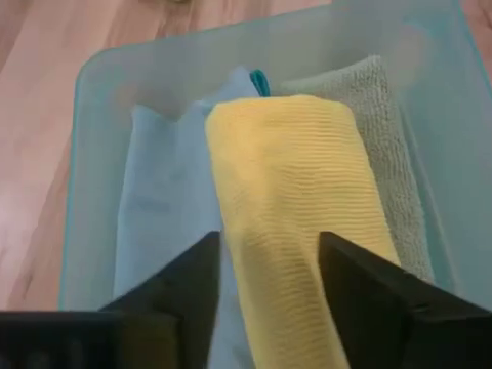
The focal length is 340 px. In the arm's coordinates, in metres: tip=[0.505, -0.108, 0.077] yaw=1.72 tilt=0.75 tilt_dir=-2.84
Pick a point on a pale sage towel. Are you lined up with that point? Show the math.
Pale sage towel: pixel (385, 133)
Spot straight below the gripper: (270, 243)
Gap right in the image ≈ 0.056 m
Gap up in the image ≈ 0.061 m
Image right, in the arm's axes = (cos(yaw), sin(yaw)) = (cos(1.72), sin(1.72)) = (-0.149, 0.989)
Image up, in the arm's axes = (-sin(yaw), cos(yaw)) = (-0.989, -0.149)
Move = gap right * image right + gap up * image up = 0.056 * (-0.149, 0.989) + 0.061 * (-0.989, -0.149) = (-0.069, 0.046) m
New position = tip + move = (0.505, -0.108) + (-0.069, 0.046) = (0.436, -0.062) m
Length of the move = sqrt((-0.069)^2 + 0.046^2) = 0.083 m
Lined up (within 0.02 m)? 0.083 >= 0.02, so no
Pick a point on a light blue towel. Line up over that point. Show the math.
Light blue towel: pixel (160, 205)
Spot straight below the gripper: (270, 243)
Gap right in the image ≈ -0.057 m
Gap up in the image ≈ 0.031 m
Image right, in the arm's axes = (cos(yaw), sin(yaw)) = (cos(1.72), sin(1.72)) = (-0.149, 0.989)
Image up, in the arm's axes = (-sin(yaw), cos(yaw)) = (-0.989, -0.149)
Move = gap right * image right + gap up * image up = -0.057 * (-0.149, 0.989) + 0.031 * (-0.989, -0.149) = (-0.022, -0.061) m
New position = tip + move = (0.505, -0.108) + (-0.022, -0.061) = (0.483, -0.169) m
Length of the move = sqrt((-0.022)^2 + (-0.061)^2) = 0.065 m
Lined up before the move (within 0.02 m)? 0.065 >= 0.02, so no
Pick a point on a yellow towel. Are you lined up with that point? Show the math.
Yellow towel: pixel (293, 195)
Spot straight below the gripper: (270, 243)
Gap right in the image ≈ 0.009 m
Gap up in the image ≈ 0.018 m
Image right, in the arm's axes = (cos(yaw), sin(yaw)) = (cos(1.72), sin(1.72)) = (-0.149, 0.989)
Image up, in the arm's axes = (-sin(yaw), cos(yaw)) = (-0.989, -0.149)
Move = gap right * image right + gap up * image up = 0.009 * (-0.149, 0.989) + 0.018 * (-0.989, -0.149) = (-0.019, 0.006) m
New position = tip + move = (0.505, -0.108) + (-0.019, 0.006) = (0.486, -0.102) m
Length of the move = sqrt((-0.019)^2 + 0.006^2) = 0.01992 m
Lined up (within 0.02 m)? 0.01992 < 0.02, so yes
